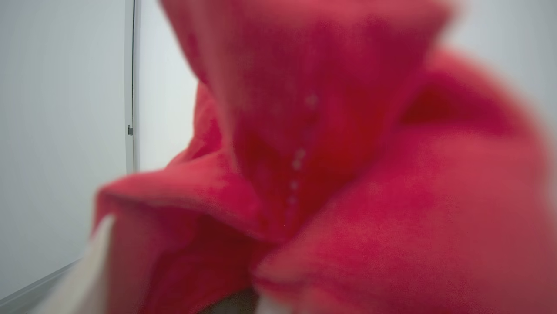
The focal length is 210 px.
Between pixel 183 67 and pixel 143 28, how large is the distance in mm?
198

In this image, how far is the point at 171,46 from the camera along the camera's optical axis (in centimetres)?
62.2

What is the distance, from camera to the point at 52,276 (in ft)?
1.847

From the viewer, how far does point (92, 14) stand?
0.549 metres

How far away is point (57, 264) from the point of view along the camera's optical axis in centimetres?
57.5

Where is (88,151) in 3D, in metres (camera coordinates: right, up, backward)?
(-0.579, 0.067, -0.615)

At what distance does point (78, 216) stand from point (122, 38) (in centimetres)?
57.5

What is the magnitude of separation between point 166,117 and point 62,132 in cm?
27.3

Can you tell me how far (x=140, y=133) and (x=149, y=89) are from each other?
157 millimetres

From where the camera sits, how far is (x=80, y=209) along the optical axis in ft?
2.025

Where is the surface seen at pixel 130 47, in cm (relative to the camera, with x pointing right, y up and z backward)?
(-48.5, 41.0, -66.1)

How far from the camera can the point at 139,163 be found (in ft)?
2.496

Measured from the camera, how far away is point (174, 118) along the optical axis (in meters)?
0.678

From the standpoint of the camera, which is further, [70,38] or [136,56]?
[136,56]

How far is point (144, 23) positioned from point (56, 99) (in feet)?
1.121

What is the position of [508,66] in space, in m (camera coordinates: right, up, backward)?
(0.462, 0.217, -0.395)

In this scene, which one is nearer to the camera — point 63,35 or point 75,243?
point 63,35

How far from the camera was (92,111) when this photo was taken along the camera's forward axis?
23.75 inches

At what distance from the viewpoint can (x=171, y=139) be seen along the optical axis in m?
0.699

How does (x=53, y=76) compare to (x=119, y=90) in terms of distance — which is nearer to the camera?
(x=53, y=76)

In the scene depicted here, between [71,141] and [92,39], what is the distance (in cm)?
29.4
